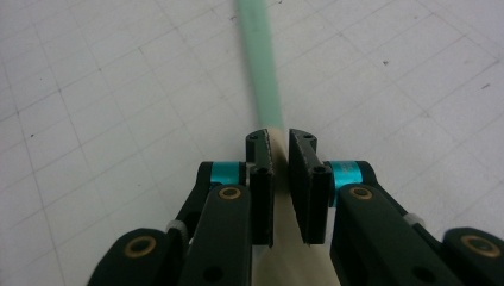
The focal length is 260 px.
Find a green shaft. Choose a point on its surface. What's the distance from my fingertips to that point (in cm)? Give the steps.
Where the fingertips would meet: at (272, 157), depth ≈ 11.2 cm
Green shaft: at (256, 38), depth ≈ 14.1 cm
Forward = object depth − fingertip depth = 14.1 − 11.2 = 2.9 cm
Right of the fingertips ≈ -0.7 cm
Down from the fingertips ≈ -6.3 cm
Straight-line distance = √(forward² + right² + down²) = √(2.9² + (-0.7)² + (-6.3)²) = 7.0 cm
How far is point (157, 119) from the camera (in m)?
0.126
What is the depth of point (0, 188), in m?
0.119
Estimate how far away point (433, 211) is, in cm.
10.0
